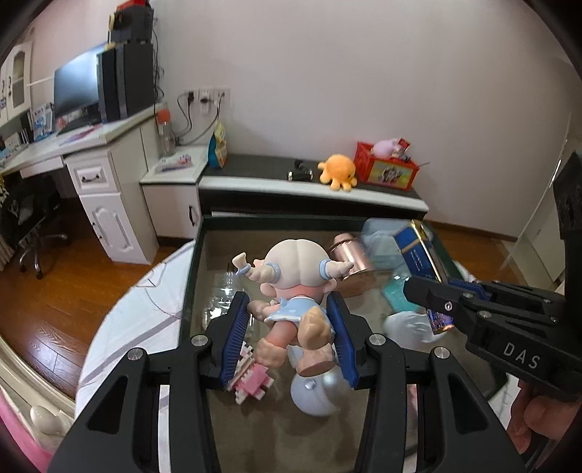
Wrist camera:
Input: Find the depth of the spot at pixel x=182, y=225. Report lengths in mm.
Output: 1066
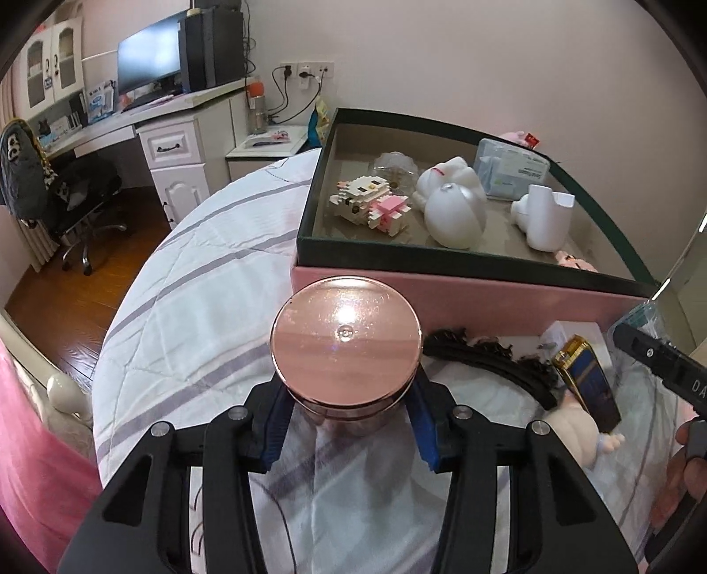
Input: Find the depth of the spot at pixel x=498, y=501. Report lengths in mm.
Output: 80
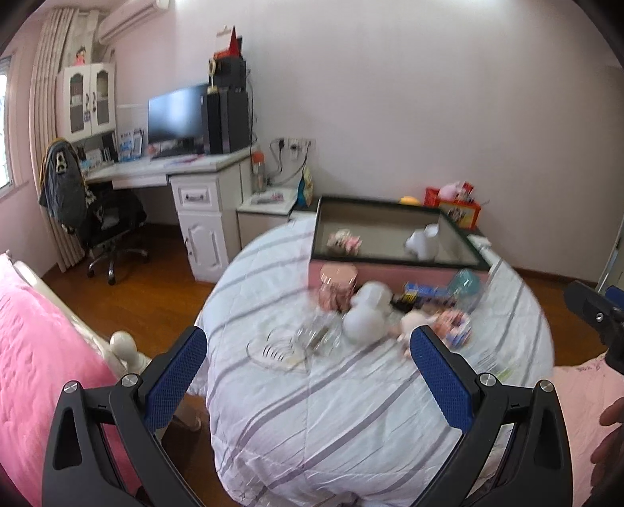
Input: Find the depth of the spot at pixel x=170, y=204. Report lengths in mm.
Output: 1811
